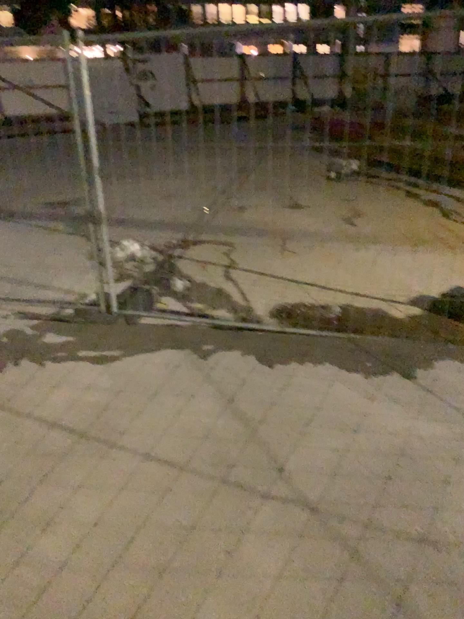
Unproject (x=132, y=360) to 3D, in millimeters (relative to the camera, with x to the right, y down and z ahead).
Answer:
(-603, 354, 3162)

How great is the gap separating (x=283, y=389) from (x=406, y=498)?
90cm

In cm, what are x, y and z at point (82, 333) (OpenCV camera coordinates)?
(-105, 22, 363)

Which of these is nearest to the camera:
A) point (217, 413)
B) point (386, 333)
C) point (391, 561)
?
point (391, 561)

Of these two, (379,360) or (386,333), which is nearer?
(379,360)

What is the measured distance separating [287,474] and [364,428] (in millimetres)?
475

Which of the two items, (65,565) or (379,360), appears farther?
(379,360)

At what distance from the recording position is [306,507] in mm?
1921

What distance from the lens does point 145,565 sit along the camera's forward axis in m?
1.72

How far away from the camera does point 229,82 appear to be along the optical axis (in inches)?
115

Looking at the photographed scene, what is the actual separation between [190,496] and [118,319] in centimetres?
205

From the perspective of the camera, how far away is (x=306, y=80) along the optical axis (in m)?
2.78

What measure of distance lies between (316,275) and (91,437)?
269 centimetres

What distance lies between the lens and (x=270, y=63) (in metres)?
2.78

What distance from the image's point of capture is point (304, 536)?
1794mm

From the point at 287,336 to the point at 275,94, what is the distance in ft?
4.78

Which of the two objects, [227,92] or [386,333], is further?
[386,333]

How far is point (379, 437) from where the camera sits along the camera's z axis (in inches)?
89.9

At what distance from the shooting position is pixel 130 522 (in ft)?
6.25

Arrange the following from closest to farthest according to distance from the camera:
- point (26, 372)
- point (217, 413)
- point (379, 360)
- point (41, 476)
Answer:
point (41, 476) → point (217, 413) → point (379, 360) → point (26, 372)

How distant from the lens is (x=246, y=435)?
2359mm

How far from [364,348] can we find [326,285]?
1405 millimetres

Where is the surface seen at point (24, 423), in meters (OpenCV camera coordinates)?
(-1.04, 0.61, 2.60)
